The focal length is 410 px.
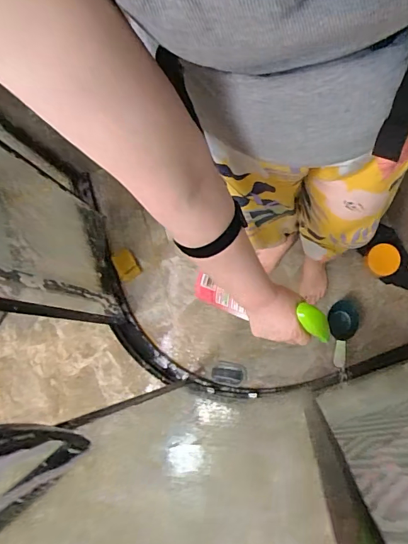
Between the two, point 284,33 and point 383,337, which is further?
point 383,337

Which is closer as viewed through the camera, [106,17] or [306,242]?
[106,17]

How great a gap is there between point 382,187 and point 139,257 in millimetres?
1025

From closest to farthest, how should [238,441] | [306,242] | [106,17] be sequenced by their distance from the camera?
[106,17] < [306,242] < [238,441]

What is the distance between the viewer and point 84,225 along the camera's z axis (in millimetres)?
1453

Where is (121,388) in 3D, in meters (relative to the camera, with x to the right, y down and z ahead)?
(-0.249, 0.380, 1.434)

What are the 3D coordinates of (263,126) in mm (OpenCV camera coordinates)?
(66, -153, 416)

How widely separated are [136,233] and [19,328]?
50.9 cm

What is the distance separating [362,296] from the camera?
1280 mm

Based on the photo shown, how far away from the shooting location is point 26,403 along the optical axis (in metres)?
1.49

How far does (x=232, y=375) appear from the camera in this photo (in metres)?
1.35

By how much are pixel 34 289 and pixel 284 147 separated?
73.6 cm

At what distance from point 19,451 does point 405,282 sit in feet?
3.85

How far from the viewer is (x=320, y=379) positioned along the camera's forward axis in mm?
1256

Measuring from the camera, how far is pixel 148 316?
4.777 ft

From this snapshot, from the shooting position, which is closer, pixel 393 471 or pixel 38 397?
pixel 393 471

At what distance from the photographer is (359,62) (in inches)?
13.17

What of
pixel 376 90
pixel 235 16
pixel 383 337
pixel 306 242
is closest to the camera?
pixel 235 16

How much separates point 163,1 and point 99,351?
1343 millimetres

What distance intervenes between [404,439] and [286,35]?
493mm

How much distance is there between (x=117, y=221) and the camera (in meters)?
1.51

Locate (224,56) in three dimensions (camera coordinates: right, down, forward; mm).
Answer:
(17, -149, 276)

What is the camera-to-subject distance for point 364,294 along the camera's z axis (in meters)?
1.28
